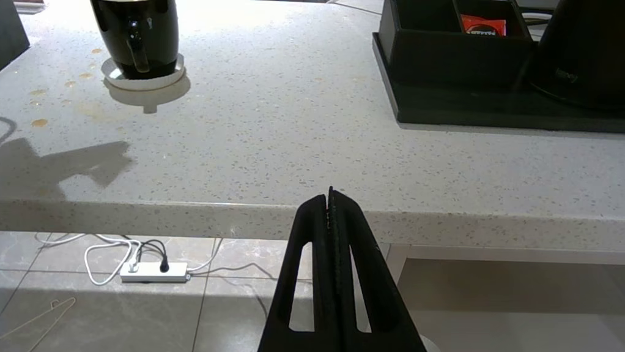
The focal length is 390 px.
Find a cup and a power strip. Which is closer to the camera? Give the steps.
Cup: at (137, 22), depth ~ 40.4 cm
Power strip: at (148, 274), depth ~ 129.8 cm
Depths: 40.4 < 129.8
Closer: cup
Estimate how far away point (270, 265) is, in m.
1.337
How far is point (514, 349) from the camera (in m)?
0.643
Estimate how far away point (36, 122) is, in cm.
39.6
